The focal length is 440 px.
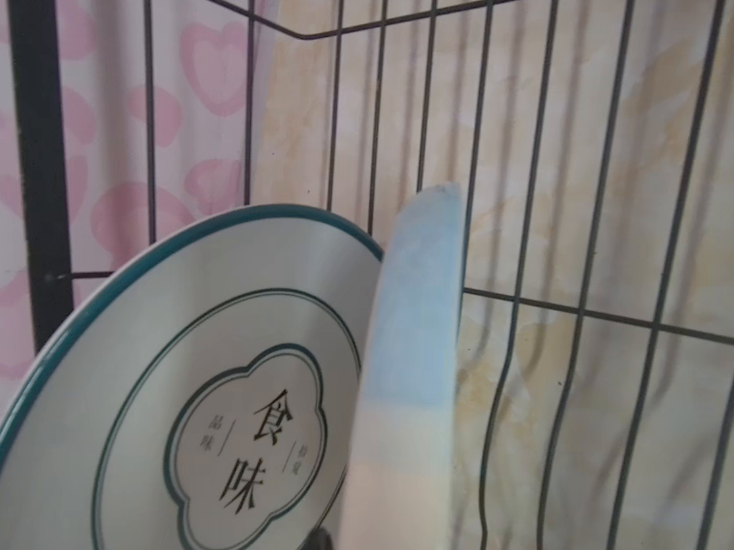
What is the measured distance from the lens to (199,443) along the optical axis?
0.536 ft

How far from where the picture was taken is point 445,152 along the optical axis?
230mm

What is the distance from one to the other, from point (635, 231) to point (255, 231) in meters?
0.152

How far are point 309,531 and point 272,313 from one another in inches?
4.54

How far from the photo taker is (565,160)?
0.648ft

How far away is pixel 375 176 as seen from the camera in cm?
25.6

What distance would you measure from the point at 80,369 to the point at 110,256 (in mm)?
206

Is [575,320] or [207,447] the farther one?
[575,320]

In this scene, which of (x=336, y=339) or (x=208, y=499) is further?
(x=336, y=339)

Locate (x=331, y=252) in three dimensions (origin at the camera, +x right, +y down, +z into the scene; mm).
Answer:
(-15, -8, 185)

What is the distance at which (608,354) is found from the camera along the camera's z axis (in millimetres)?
192

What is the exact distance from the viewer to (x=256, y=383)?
181mm

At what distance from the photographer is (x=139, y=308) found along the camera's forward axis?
0.128 metres

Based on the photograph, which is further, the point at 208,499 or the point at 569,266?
the point at 569,266

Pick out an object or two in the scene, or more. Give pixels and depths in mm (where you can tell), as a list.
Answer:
- flower plate [130, 427]: 139 mm
- blue-cream plate [414, 345]

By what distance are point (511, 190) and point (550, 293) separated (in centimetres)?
4.9

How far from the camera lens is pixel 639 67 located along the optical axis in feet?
0.590

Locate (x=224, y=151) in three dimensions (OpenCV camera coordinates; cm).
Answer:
(-10.6, -8.5, 33.5)
